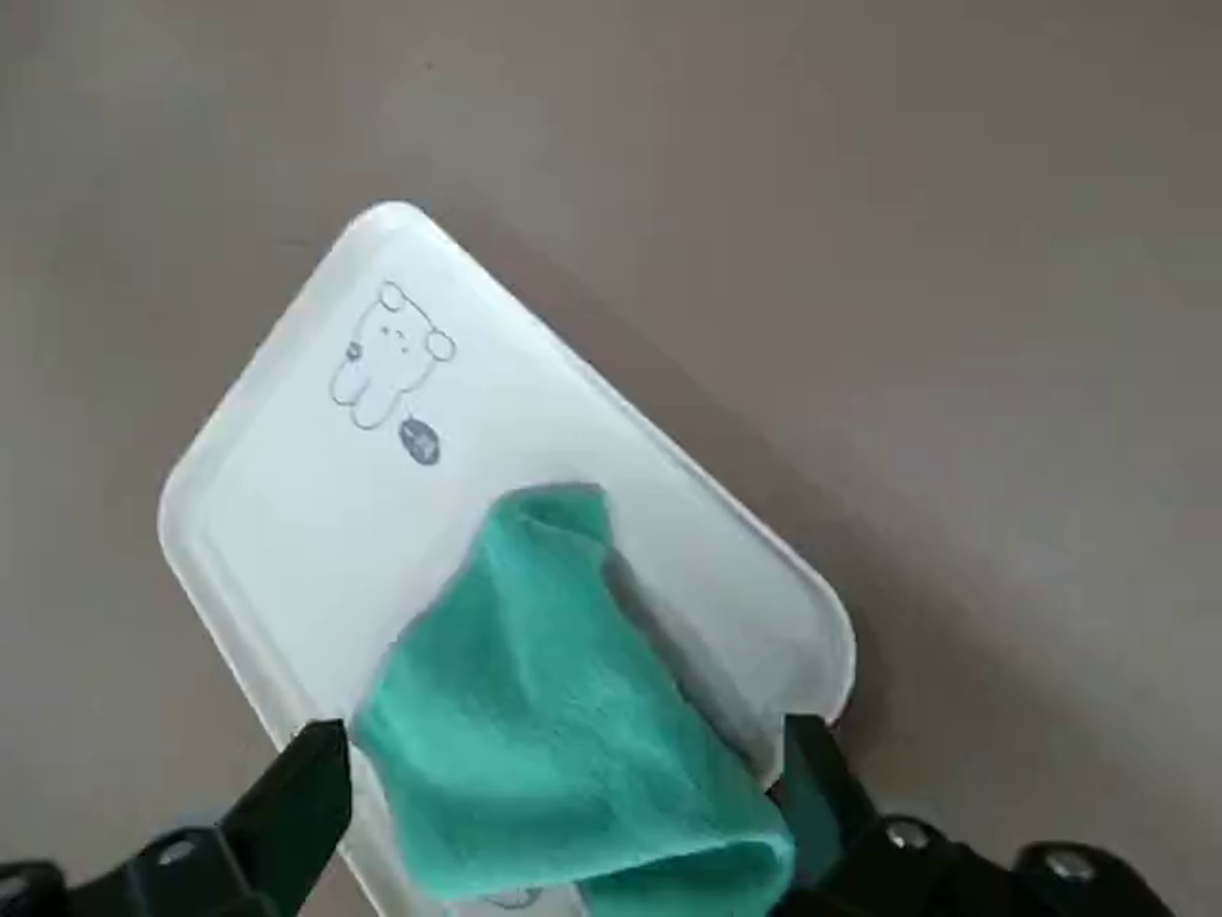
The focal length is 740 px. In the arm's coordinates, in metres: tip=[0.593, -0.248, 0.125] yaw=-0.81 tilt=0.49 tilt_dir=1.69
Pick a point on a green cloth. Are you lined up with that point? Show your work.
Green cloth: at (564, 734)
Where the gripper would land: (721, 667)
Gap right in the picture ~ -0.041 m
Gap up in the picture ~ -0.019 m
Picture right, in the arm's axes = (cos(yaw), sin(yaw)) = (cos(-0.81), sin(-0.81)) = (0.689, -0.724)
Picture up, in the arm's axes = (-sin(yaw), cos(yaw)) = (0.724, 0.689)
Move = gap right * picture right + gap up * picture up = -0.041 * (0.689, -0.724) + (-0.019) * (0.724, 0.689) = (-0.042, 0.017) m
Target = tip + move = (0.593, -0.248) + (-0.042, 0.017) = (0.551, -0.231) m
Length of the move = sqrt((-0.042)**2 + 0.017**2) = 0.045 m
Lined up (within 0.02 m)? 0.045 >= 0.02, so no
